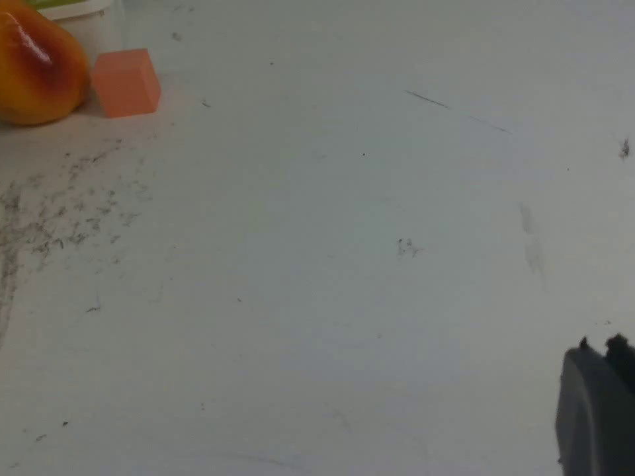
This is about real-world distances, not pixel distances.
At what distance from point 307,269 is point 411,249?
0.183 ft

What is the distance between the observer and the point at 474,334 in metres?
0.267

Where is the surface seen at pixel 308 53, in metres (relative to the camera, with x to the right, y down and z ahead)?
(-0.007, -0.153, 0.504)

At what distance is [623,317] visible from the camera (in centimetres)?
26.2

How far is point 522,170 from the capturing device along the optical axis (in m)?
0.349

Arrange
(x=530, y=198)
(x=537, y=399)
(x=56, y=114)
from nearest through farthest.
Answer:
(x=537, y=399) → (x=530, y=198) → (x=56, y=114)

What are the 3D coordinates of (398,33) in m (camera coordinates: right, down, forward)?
(0.069, -0.174, 0.509)

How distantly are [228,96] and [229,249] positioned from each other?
0.578ft

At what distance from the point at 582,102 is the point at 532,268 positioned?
0.164 m

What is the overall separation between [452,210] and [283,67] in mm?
225

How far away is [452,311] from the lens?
279 mm

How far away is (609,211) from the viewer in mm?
312

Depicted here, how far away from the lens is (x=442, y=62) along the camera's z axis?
460 millimetres

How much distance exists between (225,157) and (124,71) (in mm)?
105

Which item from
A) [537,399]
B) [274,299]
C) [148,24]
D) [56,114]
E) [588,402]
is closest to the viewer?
[588,402]

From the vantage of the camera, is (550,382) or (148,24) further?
(148,24)

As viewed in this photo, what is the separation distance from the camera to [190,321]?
301mm

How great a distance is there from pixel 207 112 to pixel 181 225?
12.7 cm

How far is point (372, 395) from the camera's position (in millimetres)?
253

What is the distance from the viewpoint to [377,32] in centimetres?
51.7

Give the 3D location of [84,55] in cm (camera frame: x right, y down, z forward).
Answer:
(-17.3, -13.7, 47.1)

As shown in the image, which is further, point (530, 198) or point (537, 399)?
point (530, 198)

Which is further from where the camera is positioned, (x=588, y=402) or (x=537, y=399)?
(x=537, y=399)
